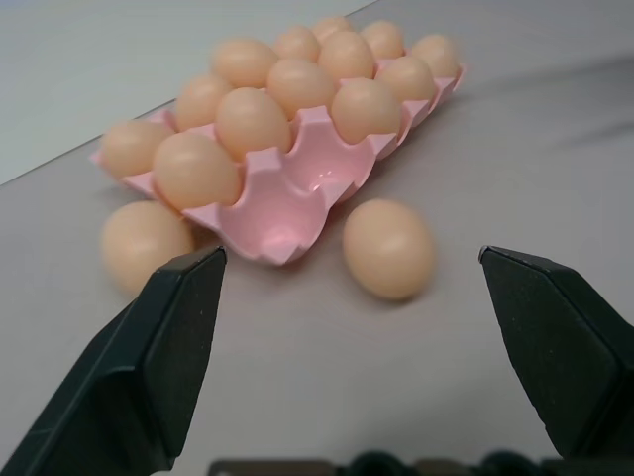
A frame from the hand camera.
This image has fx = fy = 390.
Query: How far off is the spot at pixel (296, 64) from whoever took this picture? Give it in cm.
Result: about 22.8cm
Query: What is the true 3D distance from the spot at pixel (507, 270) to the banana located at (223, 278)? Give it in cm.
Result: I don't see any banana in this image.
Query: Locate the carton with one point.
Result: (288, 203)
